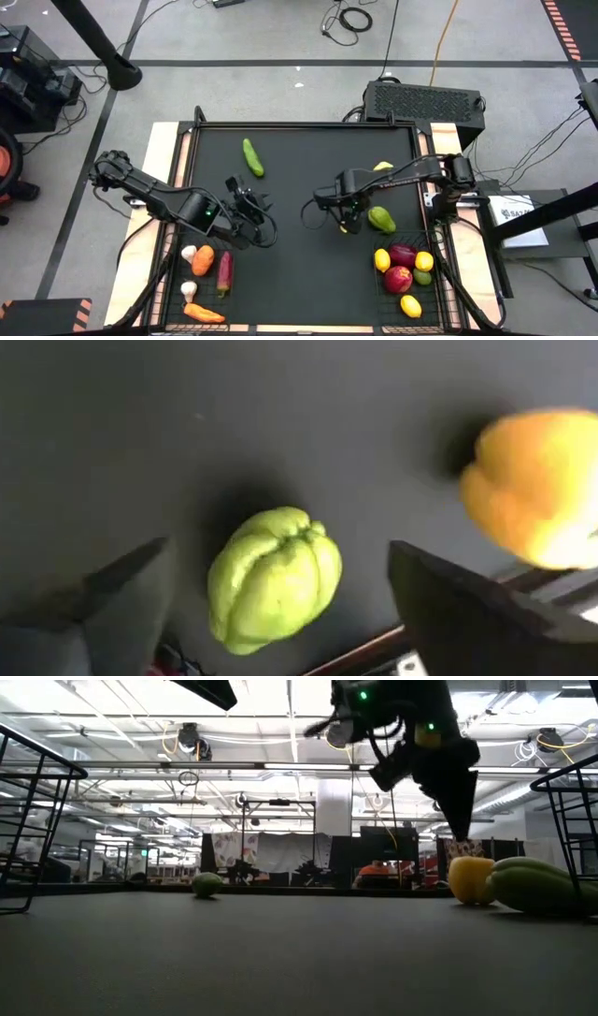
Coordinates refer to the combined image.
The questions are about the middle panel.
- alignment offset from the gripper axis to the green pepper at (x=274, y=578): Left by 0.2 cm; down by 2.8 cm
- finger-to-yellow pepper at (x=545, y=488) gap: 14.0 cm
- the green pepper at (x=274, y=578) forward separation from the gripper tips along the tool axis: 2.6 cm
